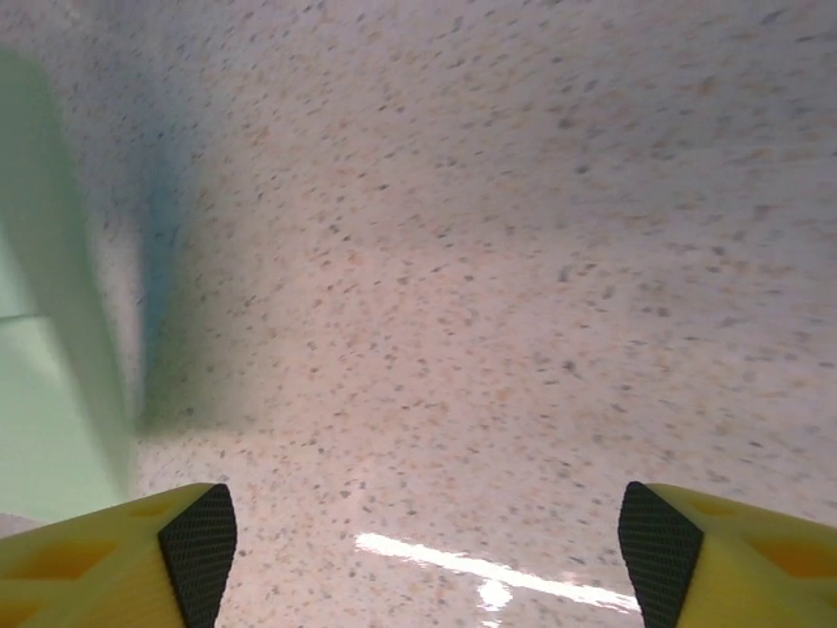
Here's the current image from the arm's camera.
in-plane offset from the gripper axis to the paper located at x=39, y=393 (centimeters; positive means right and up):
(-13.7, -3.1)
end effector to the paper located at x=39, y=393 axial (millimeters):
81
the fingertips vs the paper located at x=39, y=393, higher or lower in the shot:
lower
